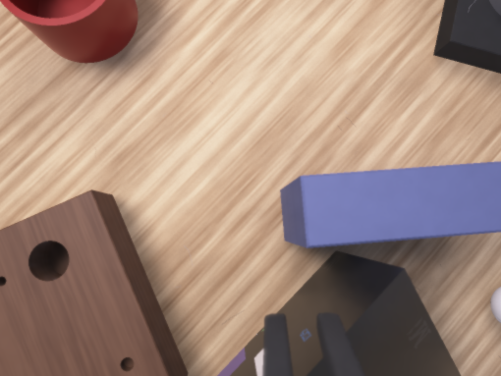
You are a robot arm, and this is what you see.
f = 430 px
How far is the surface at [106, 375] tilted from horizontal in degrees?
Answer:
roughly 0 degrees
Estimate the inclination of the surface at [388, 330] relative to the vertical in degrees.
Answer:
roughly 45 degrees
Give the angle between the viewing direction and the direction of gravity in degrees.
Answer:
roughly 5 degrees
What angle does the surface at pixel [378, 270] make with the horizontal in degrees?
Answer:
roughly 90 degrees
